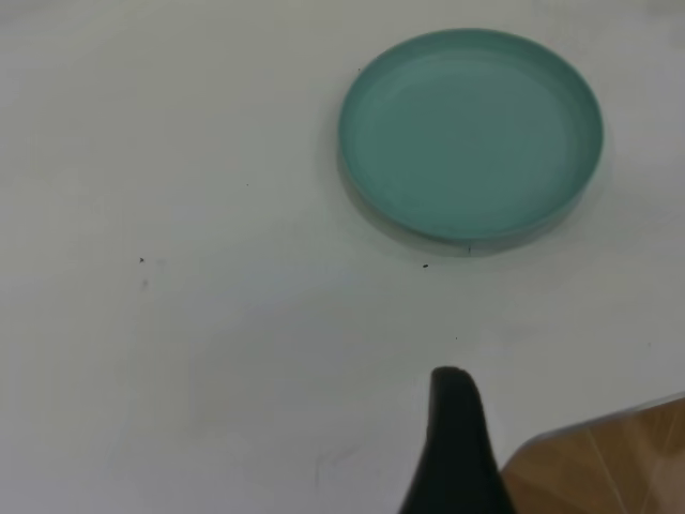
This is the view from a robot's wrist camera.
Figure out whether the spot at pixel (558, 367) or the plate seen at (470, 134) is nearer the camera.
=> the spot at pixel (558, 367)
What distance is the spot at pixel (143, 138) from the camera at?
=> 55 cm
